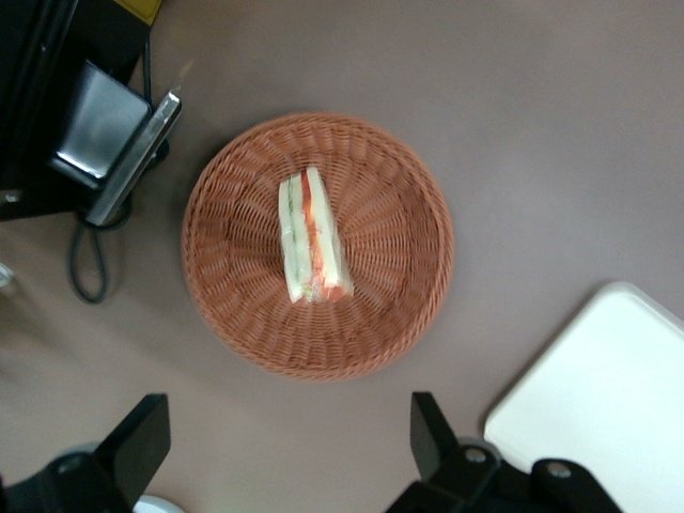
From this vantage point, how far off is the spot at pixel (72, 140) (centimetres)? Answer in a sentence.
Seen from the camera, the spot at pixel (72, 140) lies at a depth of 39.6 centimetres.
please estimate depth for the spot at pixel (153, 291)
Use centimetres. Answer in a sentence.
The spot at pixel (153, 291) sits 51.5 centimetres from the camera.
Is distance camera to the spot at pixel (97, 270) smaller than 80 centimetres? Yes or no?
Yes
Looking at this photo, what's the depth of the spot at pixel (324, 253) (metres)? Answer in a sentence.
Along the camera's viewing axis, the spot at pixel (324, 253) is 0.386 metres out.
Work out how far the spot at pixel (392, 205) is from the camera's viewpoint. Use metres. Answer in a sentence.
The spot at pixel (392, 205) has a depth from the camera of 0.470 metres.
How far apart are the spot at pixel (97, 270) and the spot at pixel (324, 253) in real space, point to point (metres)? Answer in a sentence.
The real-world distance between the spot at pixel (97, 270) and the spot at pixel (324, 253) is approximately 0.315 metres.
